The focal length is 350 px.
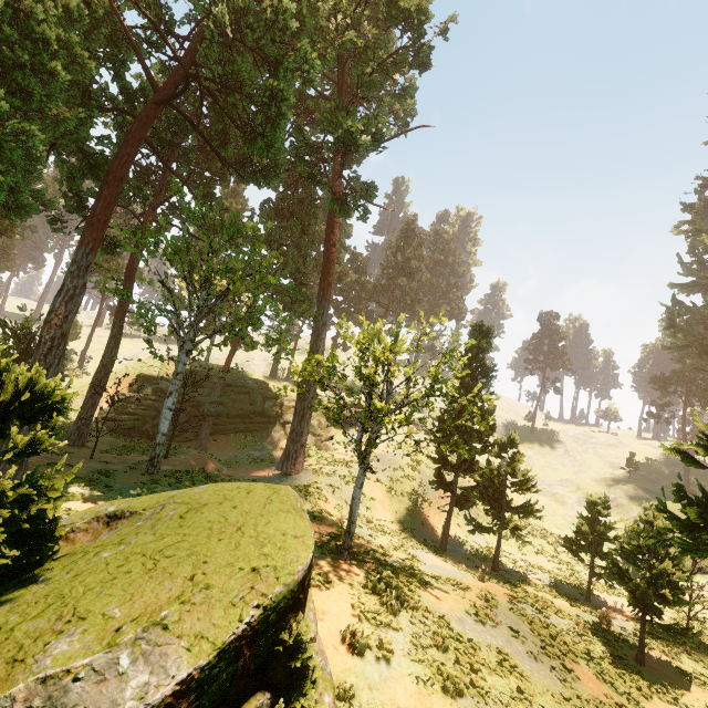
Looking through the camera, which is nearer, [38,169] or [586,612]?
[38,169]

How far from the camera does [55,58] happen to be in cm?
1520

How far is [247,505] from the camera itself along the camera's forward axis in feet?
23.1

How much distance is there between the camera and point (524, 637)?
13.1 meters

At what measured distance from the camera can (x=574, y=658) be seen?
13250 mm

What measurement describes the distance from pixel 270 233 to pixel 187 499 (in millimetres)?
29368

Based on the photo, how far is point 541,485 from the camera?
43125 millimetres

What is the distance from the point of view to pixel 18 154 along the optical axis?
14.2 m

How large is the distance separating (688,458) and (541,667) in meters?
8.48

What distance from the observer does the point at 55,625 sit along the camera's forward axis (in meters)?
4.16

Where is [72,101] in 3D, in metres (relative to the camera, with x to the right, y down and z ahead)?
(-13.42, -12.05, 16.88)

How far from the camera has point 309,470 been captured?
26.5m

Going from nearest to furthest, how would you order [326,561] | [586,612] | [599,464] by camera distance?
[326,561] → [586,612] → [599,464]

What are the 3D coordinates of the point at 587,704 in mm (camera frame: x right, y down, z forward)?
(7415, 11096, 11219)

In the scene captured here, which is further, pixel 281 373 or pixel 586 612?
pixel 281 373

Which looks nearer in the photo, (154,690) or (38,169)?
(154,690)

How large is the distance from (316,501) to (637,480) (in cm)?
5269

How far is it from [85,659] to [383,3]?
113 feet

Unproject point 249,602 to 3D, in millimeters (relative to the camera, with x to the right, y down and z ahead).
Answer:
(-1444, 3431, 4891)

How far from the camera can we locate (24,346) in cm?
2527

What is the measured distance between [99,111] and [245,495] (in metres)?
23.1

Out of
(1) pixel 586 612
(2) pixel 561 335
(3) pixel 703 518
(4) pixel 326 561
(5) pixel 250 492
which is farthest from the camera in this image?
(2) pixel 561 335

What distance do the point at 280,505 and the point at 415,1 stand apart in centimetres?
3343
